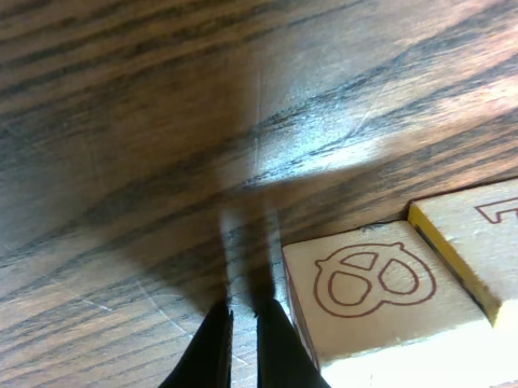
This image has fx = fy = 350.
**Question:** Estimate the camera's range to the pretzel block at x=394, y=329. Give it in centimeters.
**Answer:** 6.3 centimeters

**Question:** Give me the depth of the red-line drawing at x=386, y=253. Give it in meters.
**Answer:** 0.075 meters

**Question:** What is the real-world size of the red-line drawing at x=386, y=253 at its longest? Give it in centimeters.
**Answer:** 2.4 centimeters

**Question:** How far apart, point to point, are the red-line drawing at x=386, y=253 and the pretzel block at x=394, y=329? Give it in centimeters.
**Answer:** 1.7 centimeters

